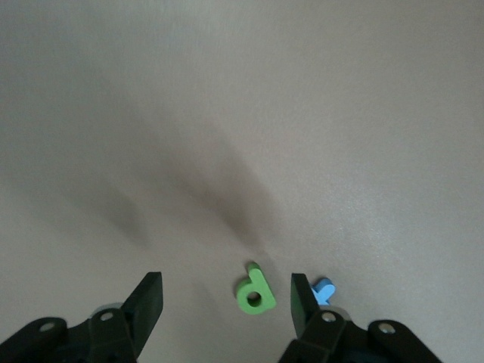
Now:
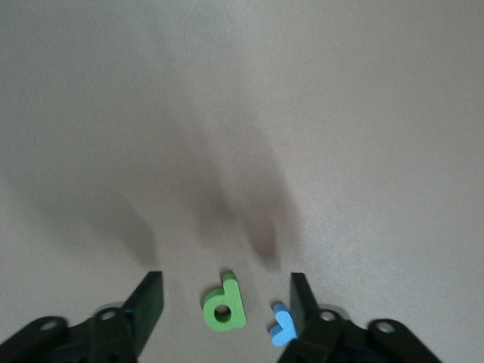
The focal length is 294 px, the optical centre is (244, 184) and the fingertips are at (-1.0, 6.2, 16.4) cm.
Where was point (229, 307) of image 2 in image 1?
[259, 292]
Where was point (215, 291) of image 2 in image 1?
[244, 281]
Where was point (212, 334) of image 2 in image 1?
[249, 318]
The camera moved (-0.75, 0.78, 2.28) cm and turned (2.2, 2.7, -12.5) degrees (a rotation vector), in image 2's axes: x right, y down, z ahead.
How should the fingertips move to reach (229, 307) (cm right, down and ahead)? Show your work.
Match in image 1: (259, 292)
Lens distortion: small
With the camera's turn undone = (259, 292) rotated by (-2.2, -2.7, 12.5) degrees = (220, 304)
Disparity in x = 220 - 229 = -9 px, too small to triangulate
Depth: about 16.9 cm
Right of the camera = (x - centre x) * depth / focal length = (229 - 244) * 16.9 / 294 = -0.9 cm
Down from the camera = (y - centre y) * depth / focal length = (307 - 184) * 16.9 / 294 = 7.1 cm
From the fingertips = (right, down, depth) - fingertips = (-0.9, 7.1, 16.9) - (-1.0, 6.2, 16.4) = (0.1, 0.9, 0.5) cm
Between the fingers? yes
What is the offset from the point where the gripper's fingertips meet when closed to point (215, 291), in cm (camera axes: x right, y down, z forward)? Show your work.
Match in image 1: (244, 281)
Lens distortion: small
With the camera's turn undone = (244, 281) rotated by (-2.2, -2.7, 12.5) degrees = (208, 290)
Disparity in x = 208 - 215 = -7 px, too small to triangulate
Depth: about 17.5 cm
Right of the camera = (x - centre x) * depth / focal length = (215 - 244) * 17.5 / 294 = -1.7 cm
Down from the camera = (y - centre y) * depth / focal length = (291 - 184) * 17.5 / 294 = 6.4 cm
From the fingertips = (right, down, depth) - fingertips = (-1.7, 6.4, 17.5) - (-1.0, 6.2, 16.4) = (-0.7, 0.2, 1.1) cm
Between the fingers? maybe
